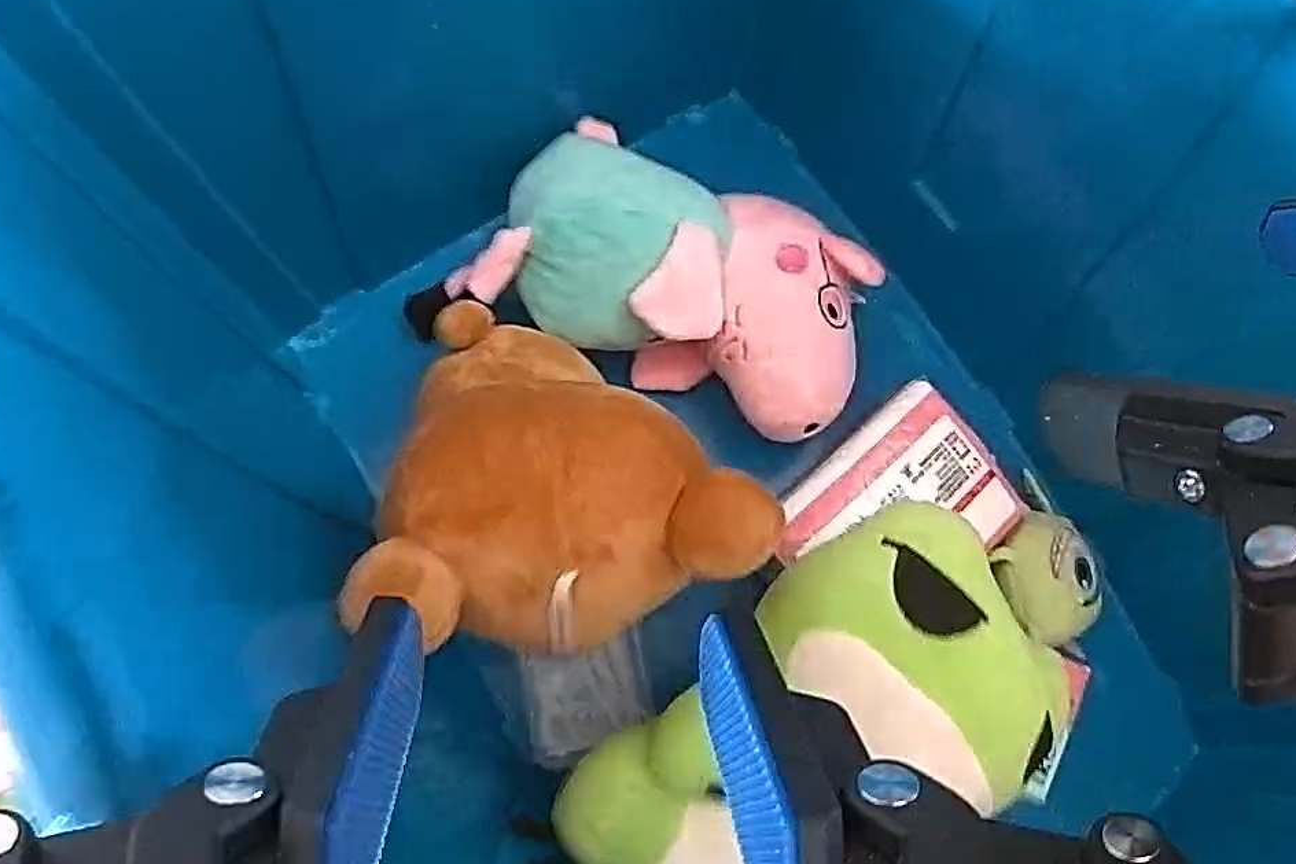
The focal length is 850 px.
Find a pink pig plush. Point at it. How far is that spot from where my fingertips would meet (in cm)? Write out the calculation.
Where the fingertips would meet: pixel (555, 632), depth ≈ 13.1 cm
Pink pig plush: pixel (621, 250), depth ≈ 31.1 cm
Forward = object depth - fingertip depth = 31.1 - 13.1 = 18.0 cm
Right of the fingertips ≈ 2.4 cm
Down from the fingertips ≈ -9.4 cm
Total distance = sqrt(forward^2 + right^2 + down^2) = sqrt(18.0^2 + 2.4^2 + (-9.4)^2) = 20.4 cm
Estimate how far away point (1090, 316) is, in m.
0.261
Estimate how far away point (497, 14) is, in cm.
26.1
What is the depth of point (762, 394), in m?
0.314
